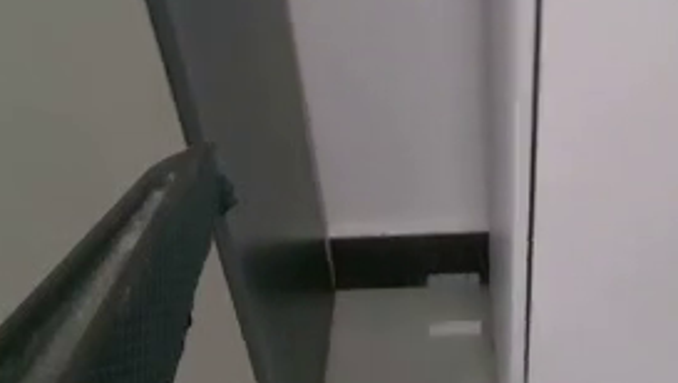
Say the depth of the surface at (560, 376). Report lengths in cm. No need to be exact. I'd estimate 56 centimeters.
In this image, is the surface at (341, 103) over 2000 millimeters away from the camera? no
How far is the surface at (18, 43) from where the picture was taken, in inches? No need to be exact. The surface at (18, 43) sits about 17 inches away.
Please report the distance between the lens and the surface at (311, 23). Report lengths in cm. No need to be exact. Close to 70 centimeters.
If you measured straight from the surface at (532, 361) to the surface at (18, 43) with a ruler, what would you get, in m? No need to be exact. Best guess: 0.37 meters.
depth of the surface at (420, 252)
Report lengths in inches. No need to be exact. It's 33 inches away.
